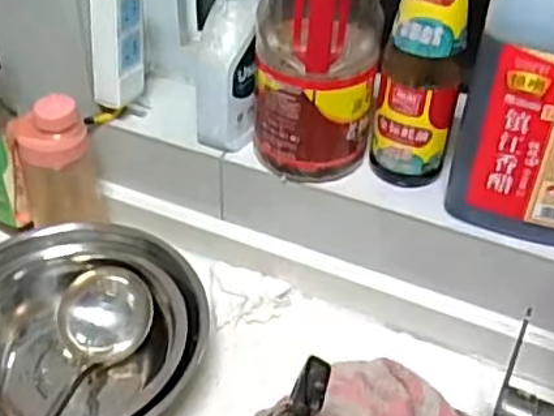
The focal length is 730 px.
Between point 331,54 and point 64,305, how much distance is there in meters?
0.343

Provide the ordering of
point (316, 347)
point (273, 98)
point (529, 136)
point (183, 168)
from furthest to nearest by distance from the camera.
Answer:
point (183, 168) → point (316, 347) → point (273, 98) → point (529, 136)

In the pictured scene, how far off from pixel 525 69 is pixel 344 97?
0.499 ft

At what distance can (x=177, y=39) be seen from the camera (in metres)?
0.779

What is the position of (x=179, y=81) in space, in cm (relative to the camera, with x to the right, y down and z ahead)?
(-11.1, -14.4, 81.7)

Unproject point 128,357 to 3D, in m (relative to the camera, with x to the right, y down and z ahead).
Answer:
(-0.140, 0.141, 0.690)

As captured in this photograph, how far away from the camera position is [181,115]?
0.816m

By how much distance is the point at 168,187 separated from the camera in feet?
2.815

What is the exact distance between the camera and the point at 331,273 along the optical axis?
75.7 cm

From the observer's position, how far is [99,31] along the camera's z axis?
684 millimetres

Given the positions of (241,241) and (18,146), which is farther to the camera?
(241,241)

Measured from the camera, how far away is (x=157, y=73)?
81.7cm

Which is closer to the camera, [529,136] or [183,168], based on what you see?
[529,136]

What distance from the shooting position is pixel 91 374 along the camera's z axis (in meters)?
0.689

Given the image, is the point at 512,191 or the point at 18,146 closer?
the point at 512,191

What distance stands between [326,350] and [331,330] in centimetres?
2.3

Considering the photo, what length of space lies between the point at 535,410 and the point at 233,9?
417 mm

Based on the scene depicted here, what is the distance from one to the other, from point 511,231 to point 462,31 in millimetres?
180

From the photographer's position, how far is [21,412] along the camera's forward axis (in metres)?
0.641

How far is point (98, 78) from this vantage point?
717 millimetres

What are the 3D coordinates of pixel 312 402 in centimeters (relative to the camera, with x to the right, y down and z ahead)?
(2.3, 12.8, 49.1)

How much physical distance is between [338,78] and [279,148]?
9.3 centimetres

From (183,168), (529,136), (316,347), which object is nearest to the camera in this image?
(529,136)
